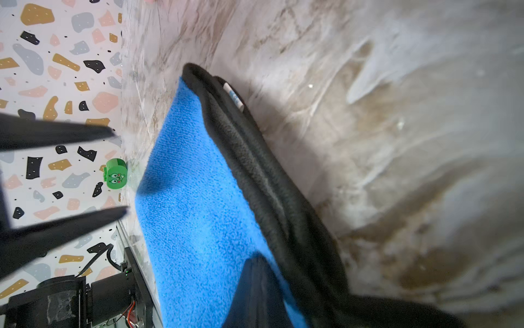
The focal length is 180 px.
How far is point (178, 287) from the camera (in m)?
0.134
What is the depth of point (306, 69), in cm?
8.9
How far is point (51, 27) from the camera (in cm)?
45.4
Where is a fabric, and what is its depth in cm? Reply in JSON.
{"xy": [201, 229], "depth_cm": 12.2}
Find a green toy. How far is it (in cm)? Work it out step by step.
Location: (115, 170)
Edges: (115, 158), (115, 189)
Span in pixels = 189 − 158 = 31 px
Physical span ≈ 6.9 cm
Distance = focal length × physical span ÷ span in pixels = 180 × 6.9 ÷ 31 = 40.1 cm
